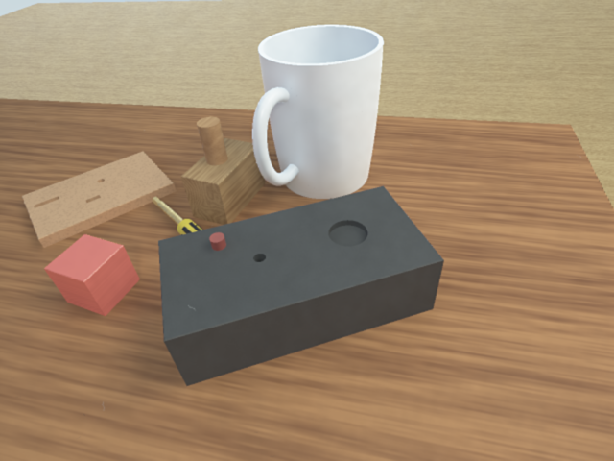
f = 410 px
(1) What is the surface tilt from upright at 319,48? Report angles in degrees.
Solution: 1
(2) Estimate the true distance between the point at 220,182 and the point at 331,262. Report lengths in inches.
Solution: 4.8
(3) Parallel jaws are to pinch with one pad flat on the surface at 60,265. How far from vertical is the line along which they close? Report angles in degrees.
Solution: 0
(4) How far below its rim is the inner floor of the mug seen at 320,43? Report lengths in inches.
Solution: 4.2
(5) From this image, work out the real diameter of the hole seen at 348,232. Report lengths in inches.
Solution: 0.9
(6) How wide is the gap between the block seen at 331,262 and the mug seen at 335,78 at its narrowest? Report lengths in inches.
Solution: 1.8
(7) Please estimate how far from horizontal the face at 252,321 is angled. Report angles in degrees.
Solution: 89
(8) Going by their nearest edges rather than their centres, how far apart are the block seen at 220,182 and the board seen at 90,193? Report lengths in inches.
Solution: 1.5
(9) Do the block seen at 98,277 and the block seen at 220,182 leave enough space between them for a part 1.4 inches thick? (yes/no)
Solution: yes
